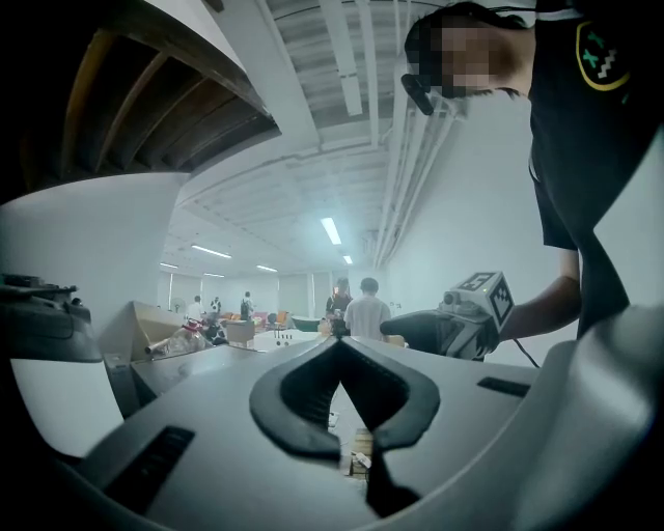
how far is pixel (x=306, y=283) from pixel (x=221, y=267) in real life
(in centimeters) 284 centimeters
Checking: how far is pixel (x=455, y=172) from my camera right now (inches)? 41 inches
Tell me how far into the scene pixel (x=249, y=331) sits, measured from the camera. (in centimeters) 400 centimeters
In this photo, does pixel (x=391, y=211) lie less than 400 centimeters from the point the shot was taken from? yes
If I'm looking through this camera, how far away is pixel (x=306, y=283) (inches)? 195 inches
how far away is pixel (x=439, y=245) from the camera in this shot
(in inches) 63 inches
